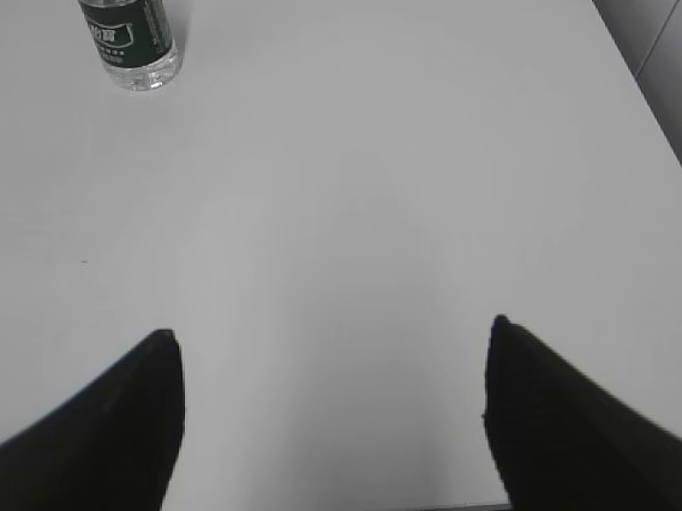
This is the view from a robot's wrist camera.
Question: How far away from the viewer does the surface at <261, 283> sit?
a: 78 mm
b: 132 mm
c: 224 mm
d: 380 mm
Answer: d

Question: What distance is the surface at <580, 133> from the camera at?
a: 467 mm
b: 1361 mm
c: 797 mm
Answer: a

Question: The surface at <536, 174> vs the surface at <253, 352>, which is nearer the lens?
a: the surface at <536, 174>
b: the surface at <253, 352>
Answer: b

Question: What's the z-distance of the surface at <665, 407> from the camera?
a: 177 mm
b: 344 mm
Answer: b

Question: closer one? the surface at <233, 338> / the surface at <40, 113>
a: the surface at <40, 113>
b: the surface at <233, 338>
Answer: b

Question: What's the straight distance from the surface at <261, 283> over to the surface at <253, 352>?
a: 17 mm
b: 28 mm
c: 80 mm
d: 47 mm
Answer: d

Question: Find the real distance, not the image one, between the surface at <580, 133> and the surface at <40, 113>.
a: 423 mm
b: 230 mm
Answer: a

